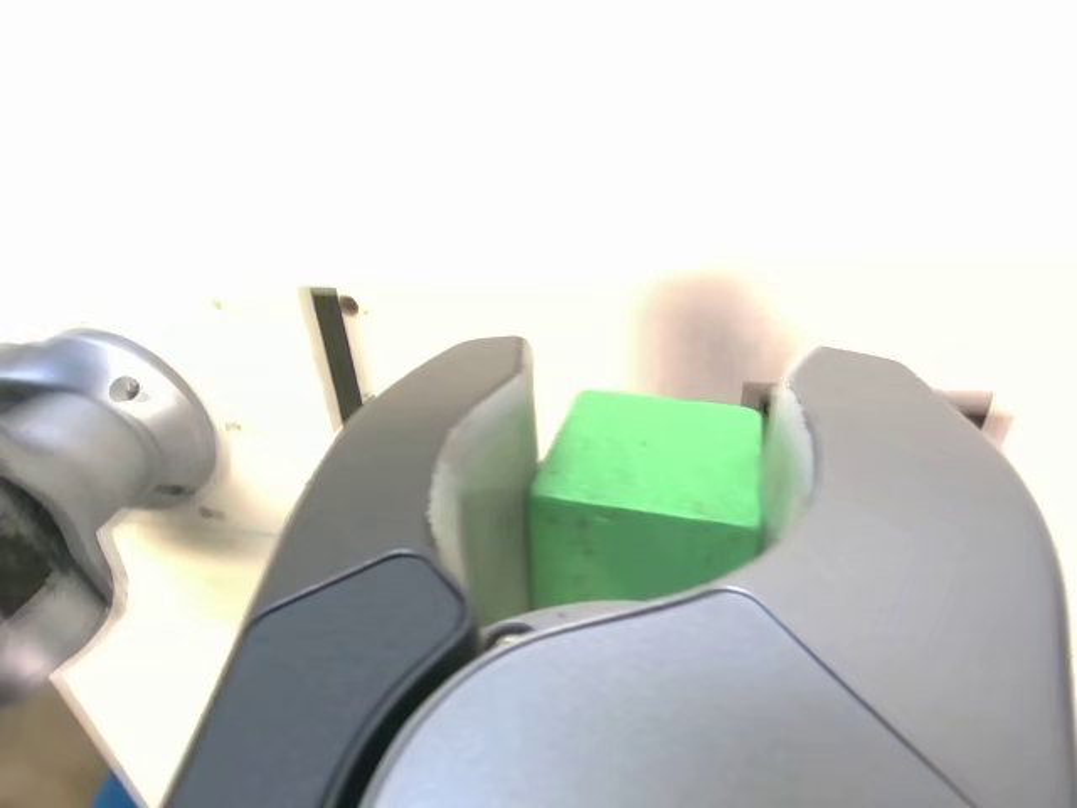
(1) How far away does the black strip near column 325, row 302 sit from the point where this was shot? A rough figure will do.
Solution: 285 mm.
